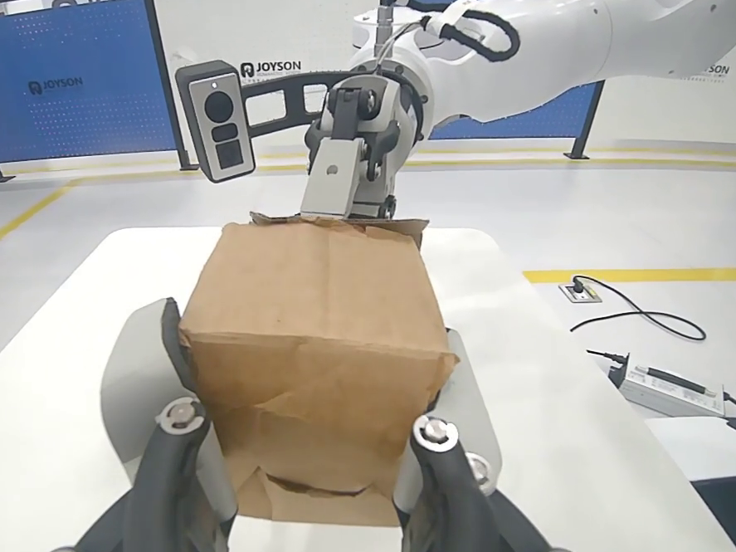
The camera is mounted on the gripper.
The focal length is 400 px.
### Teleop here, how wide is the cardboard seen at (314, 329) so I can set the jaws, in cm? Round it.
around 6 cm

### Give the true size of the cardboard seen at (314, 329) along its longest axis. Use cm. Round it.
around 10 cm

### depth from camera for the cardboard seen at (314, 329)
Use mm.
around 97 mm

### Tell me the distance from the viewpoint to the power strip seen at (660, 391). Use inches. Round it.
around 40 in

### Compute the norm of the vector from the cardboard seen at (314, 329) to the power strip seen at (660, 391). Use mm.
around 1315 mm

